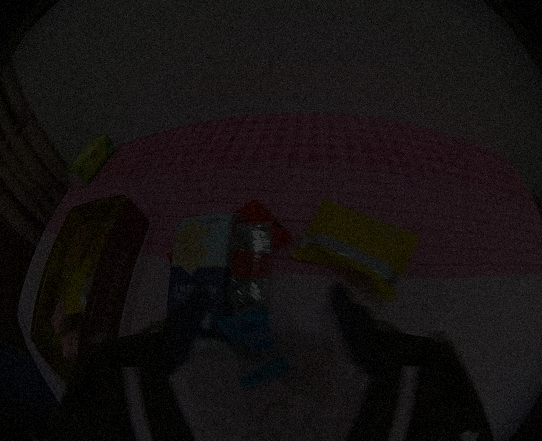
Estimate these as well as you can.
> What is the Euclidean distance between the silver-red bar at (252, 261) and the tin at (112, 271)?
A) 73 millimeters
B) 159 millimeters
B
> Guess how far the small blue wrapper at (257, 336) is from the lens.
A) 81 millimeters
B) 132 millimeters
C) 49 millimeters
B
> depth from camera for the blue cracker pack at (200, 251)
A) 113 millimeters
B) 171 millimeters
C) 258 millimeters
B
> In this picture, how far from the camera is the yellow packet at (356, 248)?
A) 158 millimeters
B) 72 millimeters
A
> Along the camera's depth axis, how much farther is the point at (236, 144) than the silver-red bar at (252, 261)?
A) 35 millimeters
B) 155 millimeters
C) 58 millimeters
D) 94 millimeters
B
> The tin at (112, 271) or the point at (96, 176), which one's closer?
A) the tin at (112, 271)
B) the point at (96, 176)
A
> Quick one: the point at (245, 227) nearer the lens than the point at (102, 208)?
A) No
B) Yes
B
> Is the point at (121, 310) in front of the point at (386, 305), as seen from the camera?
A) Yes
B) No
B
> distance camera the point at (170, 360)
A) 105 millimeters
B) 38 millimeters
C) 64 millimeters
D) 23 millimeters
C
